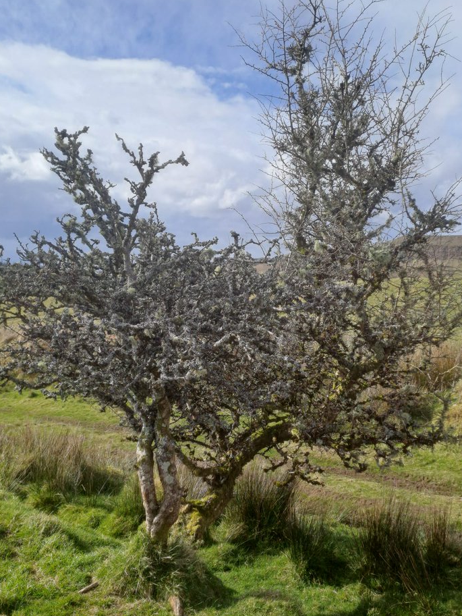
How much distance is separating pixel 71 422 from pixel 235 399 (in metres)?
12.2

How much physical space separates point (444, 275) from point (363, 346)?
47.4 inches

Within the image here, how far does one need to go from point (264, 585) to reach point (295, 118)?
6.00 metres

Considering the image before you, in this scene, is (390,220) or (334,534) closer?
(390,220)

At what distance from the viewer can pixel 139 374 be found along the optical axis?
4070 millimetres

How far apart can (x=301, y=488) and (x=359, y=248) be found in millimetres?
5884

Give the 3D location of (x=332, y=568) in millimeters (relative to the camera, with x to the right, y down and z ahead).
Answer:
(1389, 3574, 6598)

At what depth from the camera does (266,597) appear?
4.94m

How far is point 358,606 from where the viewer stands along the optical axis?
576cm

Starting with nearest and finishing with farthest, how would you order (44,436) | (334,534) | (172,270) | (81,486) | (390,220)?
(172,270) → (390,220) → (334,534) → (81,486) → (44,436)

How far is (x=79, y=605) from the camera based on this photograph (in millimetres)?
4558

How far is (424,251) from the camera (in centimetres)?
554

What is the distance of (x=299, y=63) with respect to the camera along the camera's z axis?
6.60 meters

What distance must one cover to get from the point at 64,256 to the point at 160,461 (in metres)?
2.16

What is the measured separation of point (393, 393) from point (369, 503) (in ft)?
12.9

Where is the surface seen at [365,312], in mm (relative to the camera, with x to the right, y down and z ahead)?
(1344, 54, 5003)

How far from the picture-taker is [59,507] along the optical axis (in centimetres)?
811

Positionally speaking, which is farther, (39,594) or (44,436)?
(44,436)

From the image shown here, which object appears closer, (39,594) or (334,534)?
(39,594)

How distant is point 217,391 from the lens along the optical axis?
185 inches

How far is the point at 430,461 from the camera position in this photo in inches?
428

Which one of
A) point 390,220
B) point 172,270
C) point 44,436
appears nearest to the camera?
point 172,270

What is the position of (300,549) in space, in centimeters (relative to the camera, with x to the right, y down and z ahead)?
(95, 330, 660)
